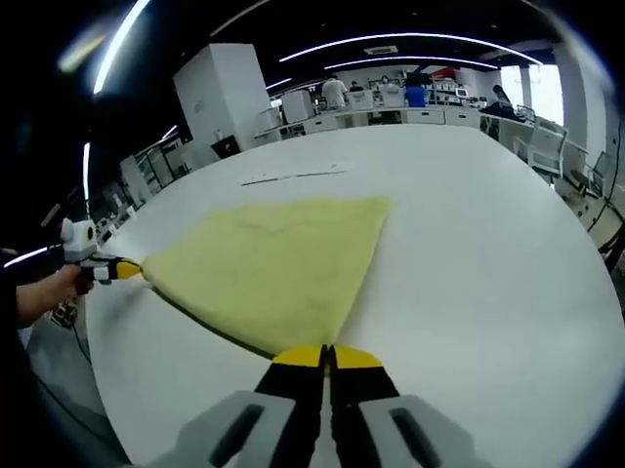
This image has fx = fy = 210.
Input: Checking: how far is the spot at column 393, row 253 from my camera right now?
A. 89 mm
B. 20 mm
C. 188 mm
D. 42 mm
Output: C.
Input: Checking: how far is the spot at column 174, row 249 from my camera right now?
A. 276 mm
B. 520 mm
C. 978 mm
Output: A.
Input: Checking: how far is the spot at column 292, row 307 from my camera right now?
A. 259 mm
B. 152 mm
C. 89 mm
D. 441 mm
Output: B.
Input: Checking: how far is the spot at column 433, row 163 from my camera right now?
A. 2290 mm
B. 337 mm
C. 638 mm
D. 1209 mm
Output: B.
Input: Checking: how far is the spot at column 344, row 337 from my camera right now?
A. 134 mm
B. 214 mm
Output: A.
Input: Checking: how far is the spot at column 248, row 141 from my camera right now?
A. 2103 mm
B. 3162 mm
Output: A.
